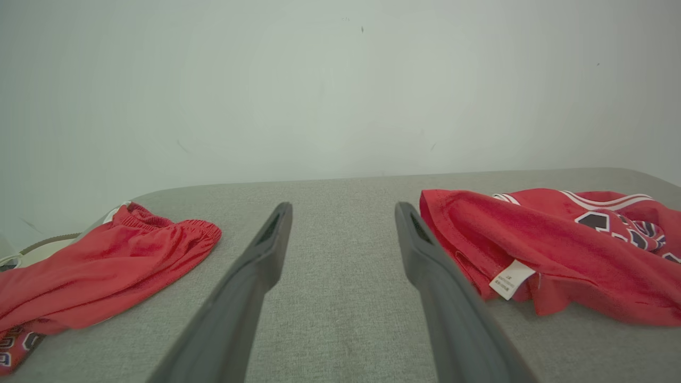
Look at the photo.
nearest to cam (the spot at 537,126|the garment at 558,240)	garment at 558,240
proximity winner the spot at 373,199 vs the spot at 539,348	spot at 539,348
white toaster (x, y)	not in the image
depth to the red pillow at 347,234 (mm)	no red pillow in this image
